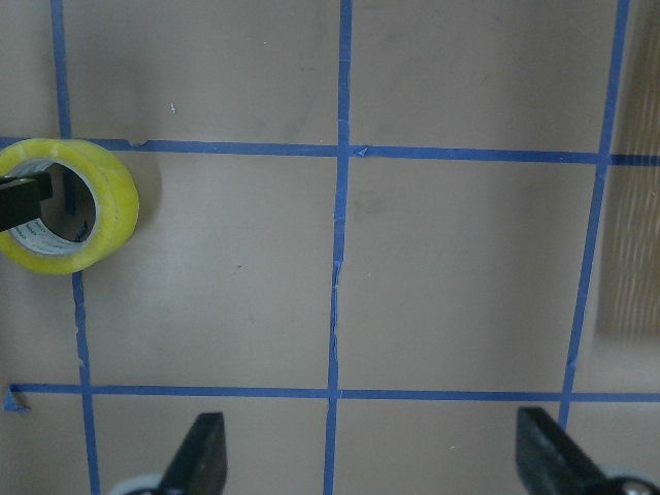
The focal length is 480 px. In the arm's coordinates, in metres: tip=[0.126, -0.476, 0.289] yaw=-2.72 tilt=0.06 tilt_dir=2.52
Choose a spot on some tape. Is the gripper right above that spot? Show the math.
Tape: pixel (31, 244)
Spot straight below the gripper: (338, 263)
Error right in the image ≈ -0.259 m
Error up in the image ≈ 0.029 m
Image right, in the arm's axes = (cos(yaw), sin(yaw)) = (cos(-2.72), sin(-2.72)) = (-0.912, -0.409)
Image up, in the arm's axes = (-sin(yaw), cos(yaw)) = (0.409, -0.912)
Move = error right * image right + error up * image up = -0.259 * (-0.912, -0.409) + 0.029 * (0.409, -0.912) = (0.248, 0.079) m
Goal = tip + move = (0.126, -0.476) + (0.248, 0.079) = (0.374, -0.397) m
Distance to move = sqrt(0.248^2 + 0.079^2) = 0.260 m
Lined up (within 0.02 m)? 0.260 >= 0.02, so no
